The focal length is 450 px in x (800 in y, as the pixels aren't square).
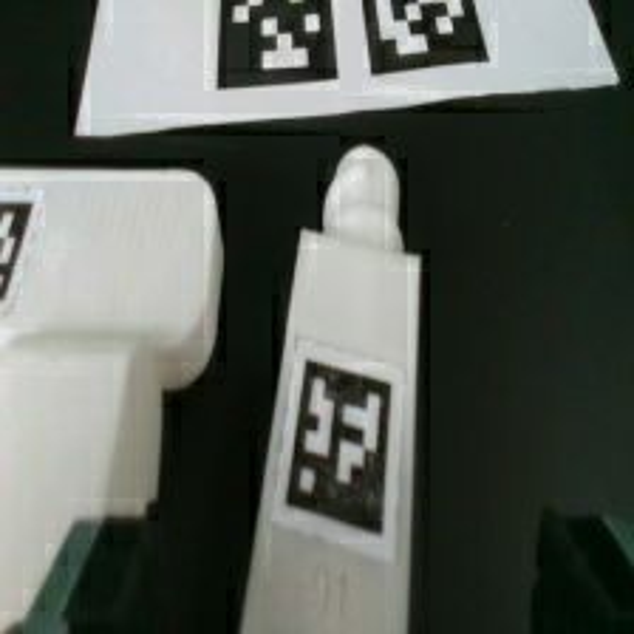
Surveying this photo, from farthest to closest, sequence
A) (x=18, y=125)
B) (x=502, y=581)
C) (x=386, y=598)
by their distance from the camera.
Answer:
(x=18, y=125)
(x=502, y=581)
(x=386, y=598)

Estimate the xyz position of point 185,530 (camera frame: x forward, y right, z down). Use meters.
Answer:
(0.121, -0.037, 0.033)

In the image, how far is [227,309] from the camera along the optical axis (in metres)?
0.144

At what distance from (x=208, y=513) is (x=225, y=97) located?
97 millimetres

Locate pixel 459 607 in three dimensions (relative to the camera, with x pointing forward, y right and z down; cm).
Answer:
(11.4, 3.5, 4.2)

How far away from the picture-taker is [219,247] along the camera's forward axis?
0.133m

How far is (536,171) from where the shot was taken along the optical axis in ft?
0.538

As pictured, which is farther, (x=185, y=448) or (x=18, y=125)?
(x=18, y=125)

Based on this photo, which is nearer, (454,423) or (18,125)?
(454,423)

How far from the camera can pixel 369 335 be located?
105 millimetres

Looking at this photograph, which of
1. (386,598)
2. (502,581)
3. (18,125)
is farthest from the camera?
(18,125)

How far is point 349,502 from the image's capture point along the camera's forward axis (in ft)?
0.301

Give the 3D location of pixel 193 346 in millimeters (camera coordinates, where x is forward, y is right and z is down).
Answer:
(119, -34, 5)

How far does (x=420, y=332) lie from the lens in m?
0.141

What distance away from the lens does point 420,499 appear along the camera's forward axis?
0.405 feet

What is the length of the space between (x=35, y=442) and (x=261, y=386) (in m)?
0.058

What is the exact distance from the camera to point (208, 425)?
0.430ft

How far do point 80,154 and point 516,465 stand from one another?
162mm

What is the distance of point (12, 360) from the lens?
103mm

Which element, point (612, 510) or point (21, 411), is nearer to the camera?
point (21, 411)

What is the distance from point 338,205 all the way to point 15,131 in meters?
0.132

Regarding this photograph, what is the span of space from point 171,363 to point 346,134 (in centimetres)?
8.6
